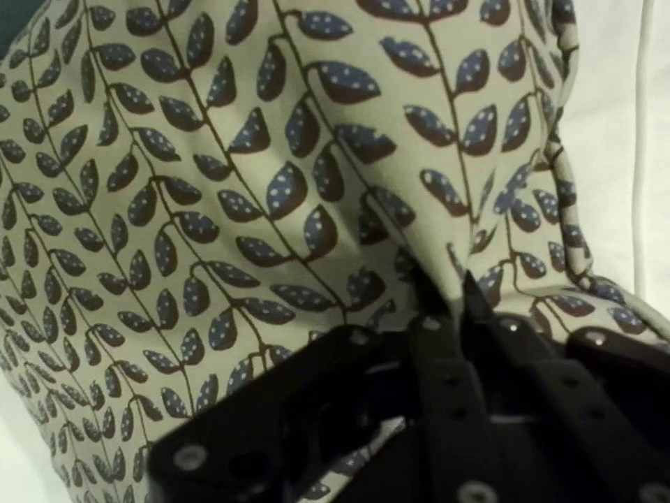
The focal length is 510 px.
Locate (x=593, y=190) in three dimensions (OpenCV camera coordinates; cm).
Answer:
(16.6, -3.9, 32.6)

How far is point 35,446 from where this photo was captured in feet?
1.011

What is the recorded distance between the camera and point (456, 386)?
0.314 feet

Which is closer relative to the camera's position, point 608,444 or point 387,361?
point 608,444

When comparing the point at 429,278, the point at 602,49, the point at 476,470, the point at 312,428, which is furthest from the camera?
the point at 602,49

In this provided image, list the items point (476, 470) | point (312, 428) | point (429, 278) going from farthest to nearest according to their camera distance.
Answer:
1. point (429, 278)
2. point (312, 428)
3. point (476, 470)

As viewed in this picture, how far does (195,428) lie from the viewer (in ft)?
0.301

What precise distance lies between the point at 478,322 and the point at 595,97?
9.48 inches

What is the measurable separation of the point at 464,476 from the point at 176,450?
4.7cm

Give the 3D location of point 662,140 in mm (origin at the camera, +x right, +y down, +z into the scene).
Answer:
(209, -71, 323)

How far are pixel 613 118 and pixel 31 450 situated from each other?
0.405 meters

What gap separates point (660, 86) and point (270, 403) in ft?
1.082

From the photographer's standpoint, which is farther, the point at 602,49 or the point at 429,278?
the point at 602,49

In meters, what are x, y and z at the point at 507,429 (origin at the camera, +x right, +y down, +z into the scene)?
(0.031, 0.033, 0.093)

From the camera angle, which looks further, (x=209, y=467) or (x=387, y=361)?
(x=387, y=361)

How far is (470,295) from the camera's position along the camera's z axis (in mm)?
142

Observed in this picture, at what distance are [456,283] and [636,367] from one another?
1.74 inches

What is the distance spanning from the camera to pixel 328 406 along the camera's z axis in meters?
0.115

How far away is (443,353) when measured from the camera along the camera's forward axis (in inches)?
4.44

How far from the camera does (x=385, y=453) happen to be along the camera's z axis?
88 mm

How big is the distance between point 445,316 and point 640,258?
267mm

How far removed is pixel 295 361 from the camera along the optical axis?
112 mm

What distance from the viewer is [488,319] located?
0.131m
